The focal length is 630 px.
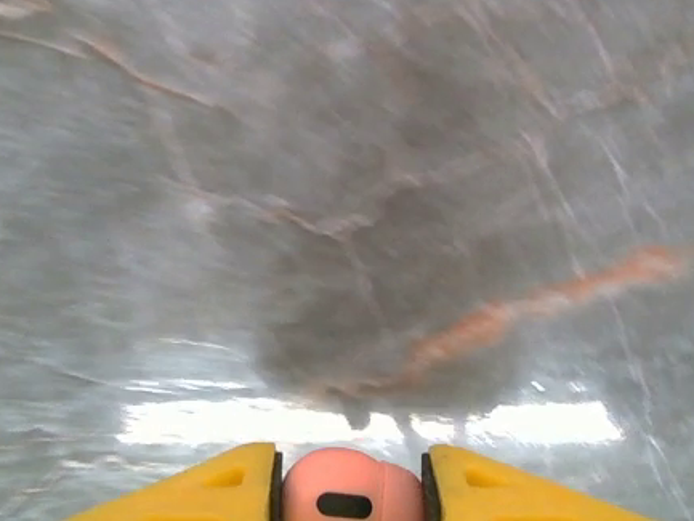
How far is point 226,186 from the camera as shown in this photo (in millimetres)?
117

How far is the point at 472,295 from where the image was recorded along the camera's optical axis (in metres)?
0.118

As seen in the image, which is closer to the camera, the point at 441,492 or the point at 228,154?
the point at 441,492

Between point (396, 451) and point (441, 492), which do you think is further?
point (396, 451)

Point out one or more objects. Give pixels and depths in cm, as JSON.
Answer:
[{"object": "sharp pink earbud", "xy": [343, 505], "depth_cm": 8.7}]

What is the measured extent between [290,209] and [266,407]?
0.040 meters

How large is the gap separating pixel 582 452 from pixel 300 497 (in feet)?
0.211

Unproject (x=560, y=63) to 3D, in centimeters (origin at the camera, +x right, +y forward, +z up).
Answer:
(3.7, 10.8, 3.5)

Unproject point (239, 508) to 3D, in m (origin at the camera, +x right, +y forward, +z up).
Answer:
(-0.012, 0.072, -0.028)

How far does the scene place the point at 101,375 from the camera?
12.7cm

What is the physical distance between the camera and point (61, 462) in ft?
0.435

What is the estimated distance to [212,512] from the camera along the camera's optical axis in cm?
7.2

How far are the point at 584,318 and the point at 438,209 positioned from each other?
0.114 ft

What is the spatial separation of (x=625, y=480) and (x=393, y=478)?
6.1 cm

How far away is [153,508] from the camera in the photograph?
2.85 inches

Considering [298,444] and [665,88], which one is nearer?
[665,88]

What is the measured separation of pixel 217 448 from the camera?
12.9 cm

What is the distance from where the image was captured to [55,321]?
12.5cm
